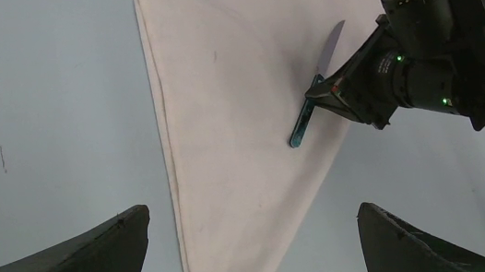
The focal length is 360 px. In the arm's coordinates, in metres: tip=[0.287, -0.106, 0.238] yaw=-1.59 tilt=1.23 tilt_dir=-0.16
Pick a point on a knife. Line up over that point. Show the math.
Knife: pixel (300, 130)
Going straight down, the gripper lands at: (169, 257)
Gap right in the picture ≈ 0.146 m
Gap up in the picture ≈ 0.155 m
Picture right, in the arm's axes = (cos(yaw), sin(yaw)) = (cos(-1.59), sin(-1.59)) = (-0.019, -1.000)
Picture up, in the arm's axes = (-sin(yaw), cos(yaw)) = (1.000, -0.019)
Move = gap right × picture right + gap up × picture up = 0.146 × (-0.019, -1.000) + 0.155 × (1.000, -0.019) = (0.152, -0.149) m
Goal = tip + move = (0.287, -0.106) + (0.152, -0.149) = (0.439, -0.255) m
Distance to move = √(0.152² + (-0.149)²) = 0.213 m
Lined up to begin with (within 0.02 m)? 0.213 ≥ 0.02, so no
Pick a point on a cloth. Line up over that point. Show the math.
Cloth: pixel (233, 35)
Going straight down, the gripper lands at: (169, 257)
Gap right in the picture ≈ 0.059 m
Gap up in the picture ≈ 0.270 m
Picture right, in the arm's axes = (cos(yaw), sin(yaw)) = (cos(-1.59), sin(-1.59)) = (-0.019, -1.000)
Picture up, in the arm's axes = (-sin(yaw), cos(yaw)) = (1.000, -0.019)
Move = gap right × picture right + gap up × picture up = 0.059 × (-0.019, -1.000) + 0.270 × (1.000, -0.019) = (0.269, -0.064) m
Goal = tip + move = (0.287, -0.106) + (0.269, -0.064) = (0.556, -0.170) m
Distance to move = √(0.269² + (-0.064)²) = 0.277 m
Lined up to begin with (within 0.02 m)? 0.277 ≥ 0.02, so no
